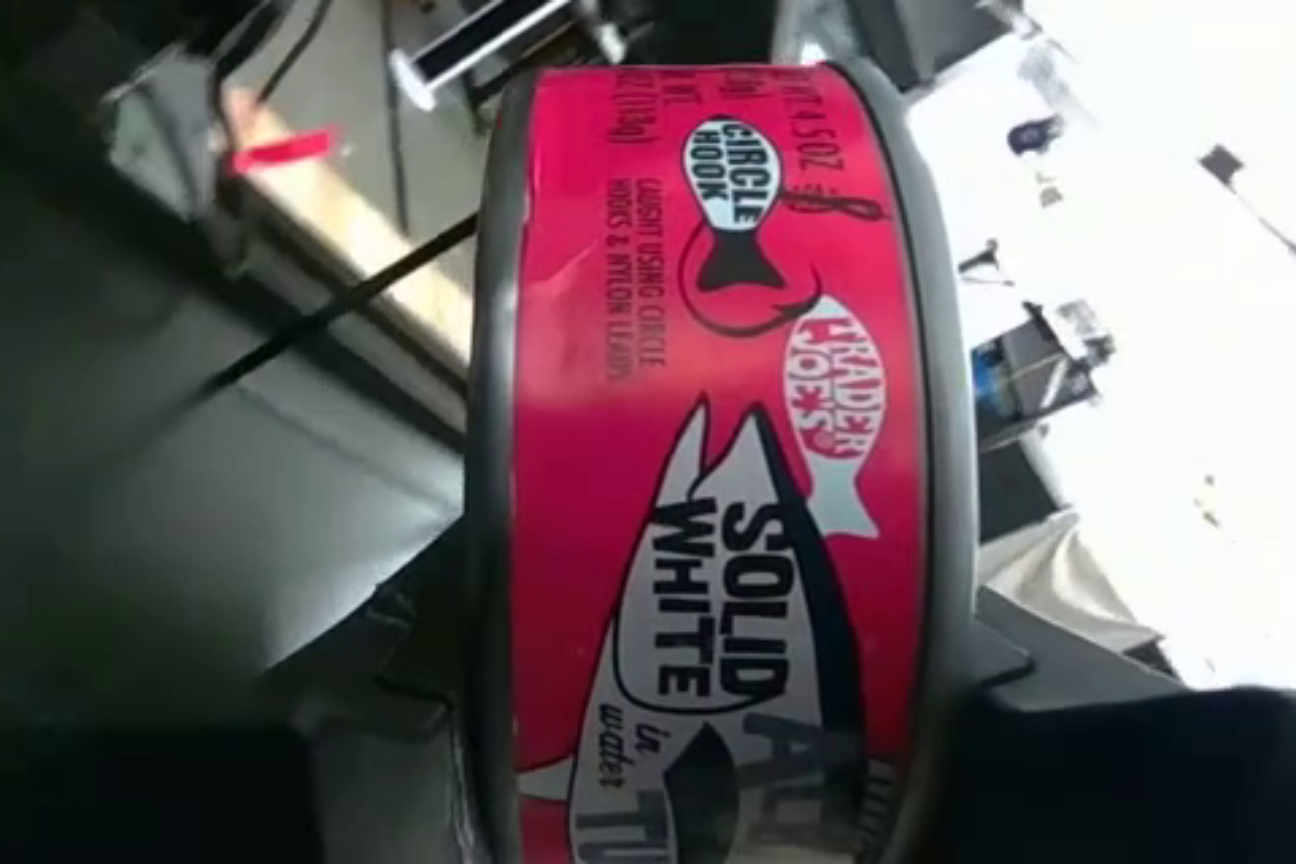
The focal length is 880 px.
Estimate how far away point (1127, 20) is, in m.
3.063
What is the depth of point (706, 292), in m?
0.061
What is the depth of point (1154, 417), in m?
4.180
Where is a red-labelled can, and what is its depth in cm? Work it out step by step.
Pixel: (724, 498)
Opposite edges: (471, 464), (970, 464)
Size in the image = 970 - 471 = 499 px
Real size ≈ 3.3 cm
Distance = focal length * real size / size in the image = 880 * 3.3 / 499 = 5.8 cm
